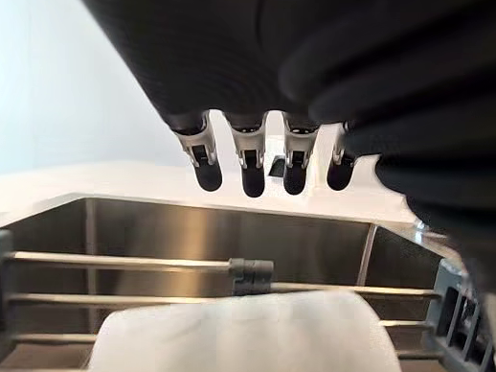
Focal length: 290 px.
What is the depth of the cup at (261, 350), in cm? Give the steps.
Physical size ≈ 8.3 cm
Edges: (94, 350), (394, 350)
Apparent size = 394 - 94 = 300 px
Depth = focal length * physical size / apparent size = 290 * 8.3 / 300 = 8.0 cm
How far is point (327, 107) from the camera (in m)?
0.070
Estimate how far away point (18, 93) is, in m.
0.887
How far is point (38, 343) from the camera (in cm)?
8.5
